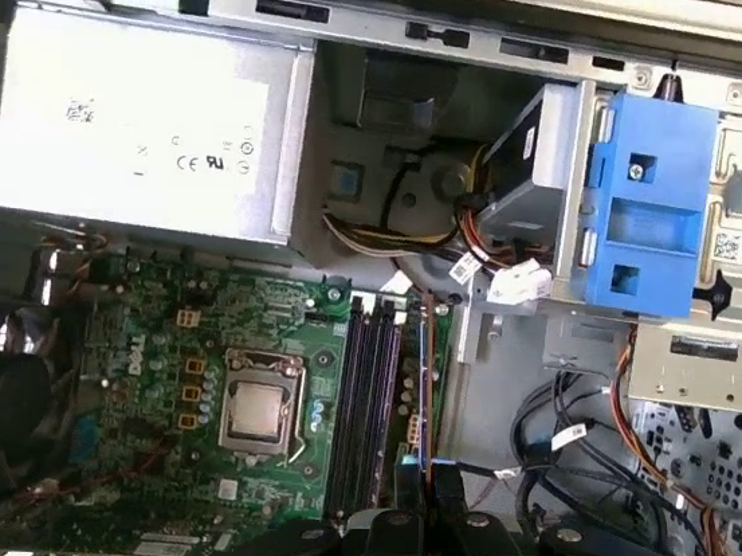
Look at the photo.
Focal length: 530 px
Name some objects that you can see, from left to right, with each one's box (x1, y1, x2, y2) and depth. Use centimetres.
1. black cable bundle: [511, 372, 704, 553], 35.5 cm
2. blue plastic bracket: [582, 93, 719, 317], 20.2 cm

